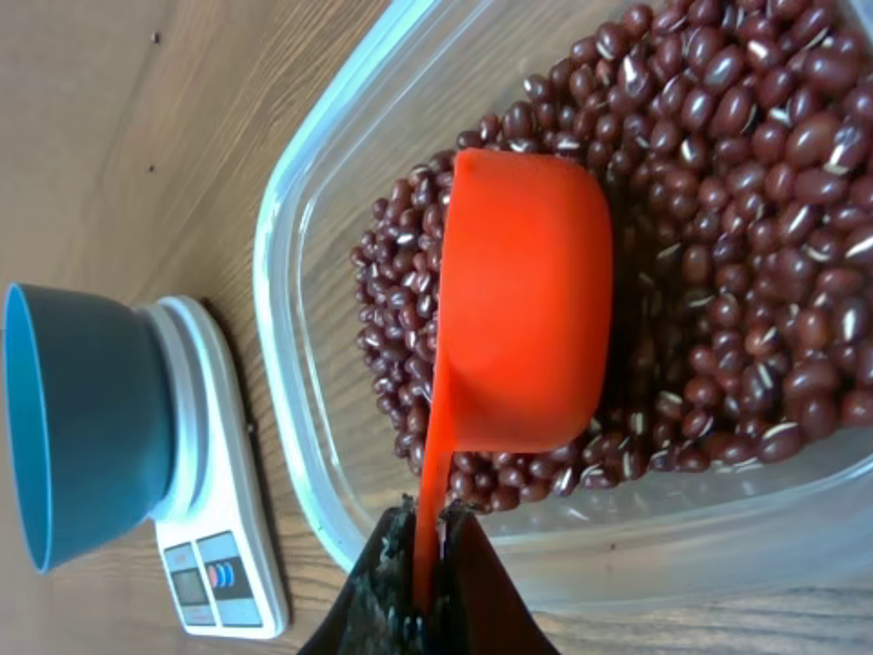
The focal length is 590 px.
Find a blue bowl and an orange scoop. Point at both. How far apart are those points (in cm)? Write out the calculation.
Blue bowl: pixel (88, 393), depth ~ 29.4 cm
Orange scoop: pixel (524, 302), depth ~ 10.3 cm
Difference across the image ~ 19.6 cm
Depth difference = 29.4 - 10.3 = 19.1 cm
Straight-line distance = sqrt(difference across the image**2 + depth difference**2) = sqrt(19.6**2 + 19.1**2) = 27.4 cm
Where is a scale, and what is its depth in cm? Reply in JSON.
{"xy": [224, 581], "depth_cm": 34.8}
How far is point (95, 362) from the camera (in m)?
0.303
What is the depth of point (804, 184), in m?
0.096
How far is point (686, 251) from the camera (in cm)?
11.6
